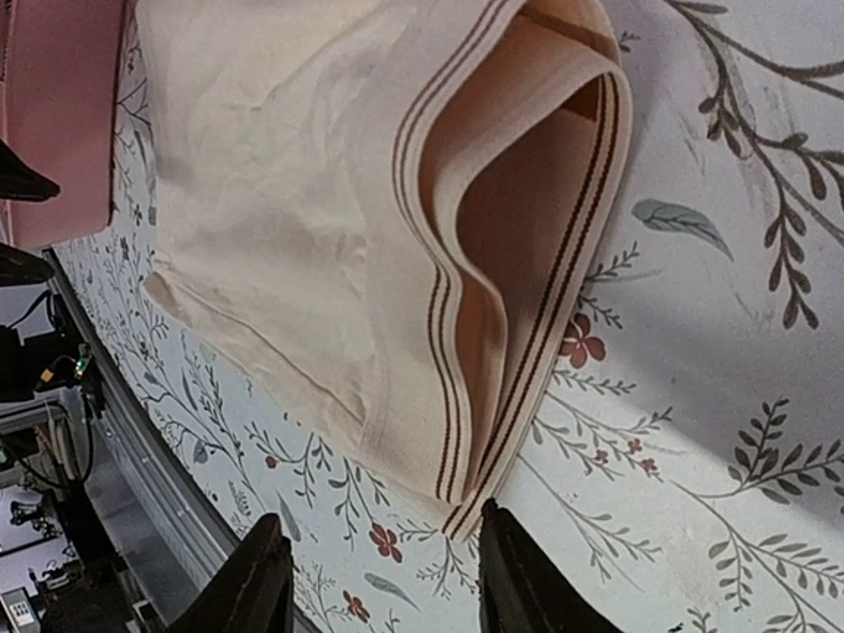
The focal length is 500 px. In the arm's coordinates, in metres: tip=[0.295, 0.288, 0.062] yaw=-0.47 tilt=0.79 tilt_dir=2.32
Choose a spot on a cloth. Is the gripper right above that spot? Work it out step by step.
Cloth: at (393, 153)
Where the gripper would land: (513, 437)
Offset right in the image ≈ -0.004 m
Offset up in the image ≈ 0.074 m
Image right, in the arm's axes = (cos(yaw), sin(yaw)) = (cos(-0.47), sin(-0.47)) = (0.892, -0.453)
Image up, in the arm's axes = (-sin(yaw), cos(yaw)) = (0.453, 0.892)
Move = offset right × image right + offset up × image up = -0.004 × (0.892, -0.453) + 0.074 × (0.453, 0.892) = (0.030, 0.068) m
Target = tip + move = (0.295, 0.288) + (0.030, 0.068) = (0.325, 0.356) m
Distance to move = √(0.030² + 0.068²) = 0.074 m
Lined up (within 0.02 m)? 0.074 ≥ 0.02, so no
